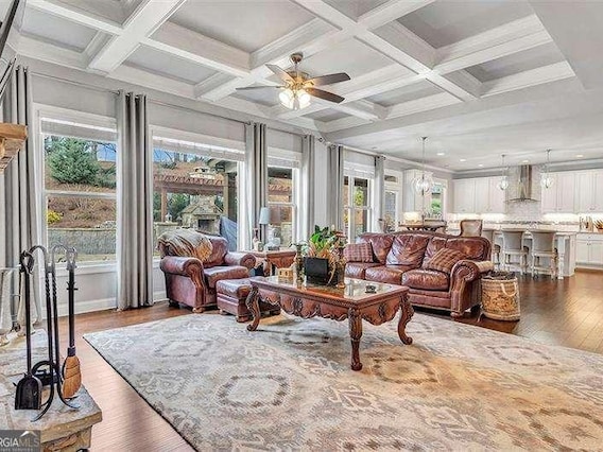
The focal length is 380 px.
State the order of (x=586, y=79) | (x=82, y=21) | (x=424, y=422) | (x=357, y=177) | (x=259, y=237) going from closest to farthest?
(x=424, y=422) < (x=82, y=21) < (x=586, y=79) < (x=259, y=237) < (x=357, y=177)

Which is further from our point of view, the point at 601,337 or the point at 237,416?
the point at 601,337

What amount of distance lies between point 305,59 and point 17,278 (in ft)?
12.4

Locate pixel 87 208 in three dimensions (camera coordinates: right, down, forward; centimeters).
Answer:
(-271, -22, 490)

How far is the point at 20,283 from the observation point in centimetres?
344

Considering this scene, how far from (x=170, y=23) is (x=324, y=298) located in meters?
3.04

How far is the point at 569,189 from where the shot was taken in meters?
9.48

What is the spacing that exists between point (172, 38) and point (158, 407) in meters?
3.36

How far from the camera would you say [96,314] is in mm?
4606

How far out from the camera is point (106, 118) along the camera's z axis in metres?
4.84

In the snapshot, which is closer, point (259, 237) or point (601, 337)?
point (601, 337)

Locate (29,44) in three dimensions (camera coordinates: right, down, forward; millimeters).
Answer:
(-2864, -1918, 4093)

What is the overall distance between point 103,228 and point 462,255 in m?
4.67

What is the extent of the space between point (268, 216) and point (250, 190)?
1.74ft

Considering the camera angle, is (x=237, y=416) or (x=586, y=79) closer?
(x=237, y=416)

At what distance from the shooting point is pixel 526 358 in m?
3.10

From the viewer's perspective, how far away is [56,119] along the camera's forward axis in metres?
4.51

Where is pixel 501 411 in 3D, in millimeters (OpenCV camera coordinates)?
(1202, 1112, 2236)

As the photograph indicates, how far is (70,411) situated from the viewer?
176 cm

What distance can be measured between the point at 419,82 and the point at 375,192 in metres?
4.05

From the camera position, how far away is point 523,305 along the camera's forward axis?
509 cm

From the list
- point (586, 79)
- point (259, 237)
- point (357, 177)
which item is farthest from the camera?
point (357, 177)

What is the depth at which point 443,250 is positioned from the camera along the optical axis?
16.4 ft
